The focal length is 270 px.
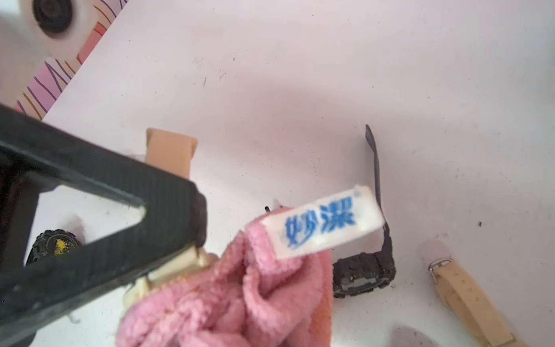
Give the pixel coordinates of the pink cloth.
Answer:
[227, 310]

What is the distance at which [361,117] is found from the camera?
311 millimetres

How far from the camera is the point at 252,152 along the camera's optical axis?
0.320 meters

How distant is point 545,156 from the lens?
0.263 meters

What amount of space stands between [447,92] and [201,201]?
310 millimetres

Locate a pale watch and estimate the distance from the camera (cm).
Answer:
[489,328], 19.7 cm

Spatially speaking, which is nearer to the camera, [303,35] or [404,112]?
[404,112]

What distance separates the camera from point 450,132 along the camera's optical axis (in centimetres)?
28.6

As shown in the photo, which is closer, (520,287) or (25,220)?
(25,220)

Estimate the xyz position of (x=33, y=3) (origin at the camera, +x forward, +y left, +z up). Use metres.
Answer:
(0.092, 0.095, 0.062)

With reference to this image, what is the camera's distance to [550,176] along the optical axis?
0.256 m

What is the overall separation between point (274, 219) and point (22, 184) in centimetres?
8.1

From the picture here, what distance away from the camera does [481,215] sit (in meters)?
0.253

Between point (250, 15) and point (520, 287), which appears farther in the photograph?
point (250, 15)

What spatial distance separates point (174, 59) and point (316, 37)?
223mm

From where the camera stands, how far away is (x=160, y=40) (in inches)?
17.72

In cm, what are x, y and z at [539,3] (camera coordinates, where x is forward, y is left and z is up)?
(32.6, -26.5, 16.3)

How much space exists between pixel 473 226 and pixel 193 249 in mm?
256

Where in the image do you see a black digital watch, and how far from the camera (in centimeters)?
[363,273], 20.6 centimeters

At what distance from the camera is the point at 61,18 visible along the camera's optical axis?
105 millimetres
